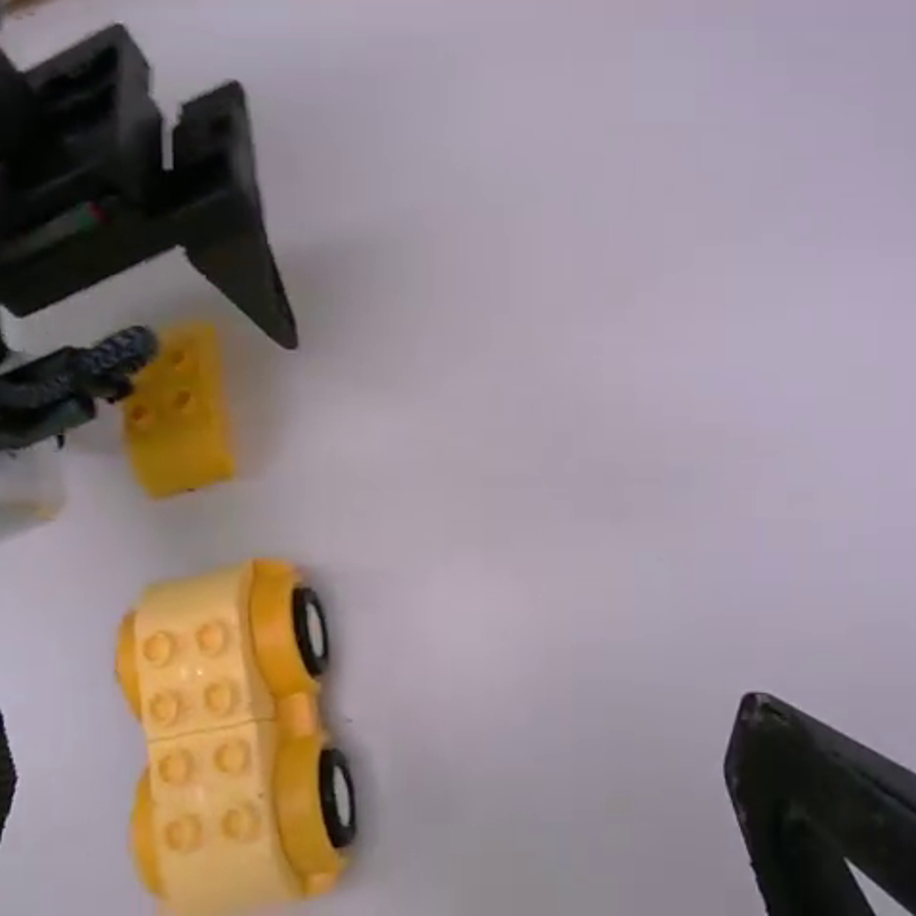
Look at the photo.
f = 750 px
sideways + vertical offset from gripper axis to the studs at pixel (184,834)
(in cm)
Left 4.7cm; down 9.8cm.

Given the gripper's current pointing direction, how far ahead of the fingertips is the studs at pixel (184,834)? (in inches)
About 2.4in.

